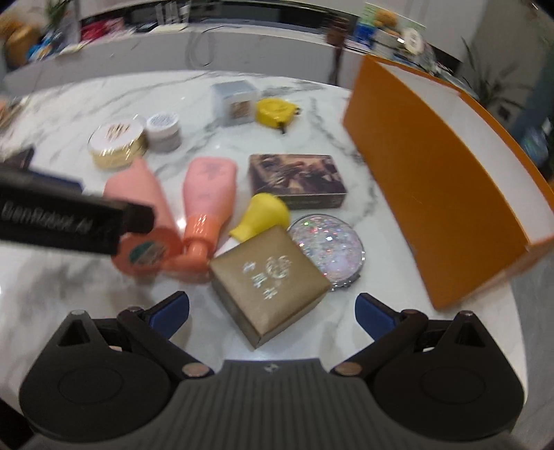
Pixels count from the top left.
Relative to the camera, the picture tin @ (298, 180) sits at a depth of 0.235 metres.
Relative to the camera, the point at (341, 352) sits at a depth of 0.175 metres.
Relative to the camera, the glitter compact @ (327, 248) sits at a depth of 0.210 metres.
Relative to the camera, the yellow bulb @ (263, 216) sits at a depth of 0.196 metres.
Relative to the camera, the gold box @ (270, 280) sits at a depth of 0.154 metres.
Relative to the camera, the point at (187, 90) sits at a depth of 0.363 metres.
